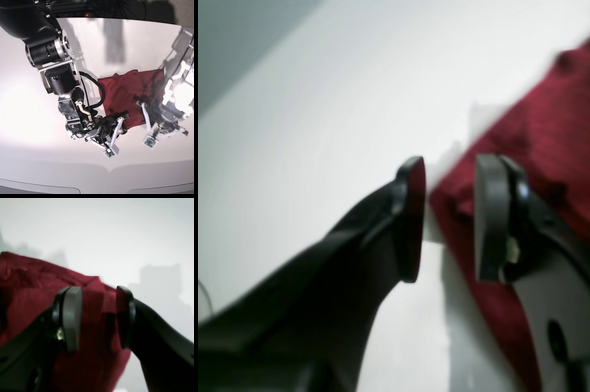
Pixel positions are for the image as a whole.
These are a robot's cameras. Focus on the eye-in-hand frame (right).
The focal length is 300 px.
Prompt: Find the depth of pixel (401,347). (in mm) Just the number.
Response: 256

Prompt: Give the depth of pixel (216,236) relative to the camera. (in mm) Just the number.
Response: 404

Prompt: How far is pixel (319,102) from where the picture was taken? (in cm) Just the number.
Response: 31.2

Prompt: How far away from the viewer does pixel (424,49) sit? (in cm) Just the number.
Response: 24.6

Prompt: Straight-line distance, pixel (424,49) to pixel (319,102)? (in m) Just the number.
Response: 0.120

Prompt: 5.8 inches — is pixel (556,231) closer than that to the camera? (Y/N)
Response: Y

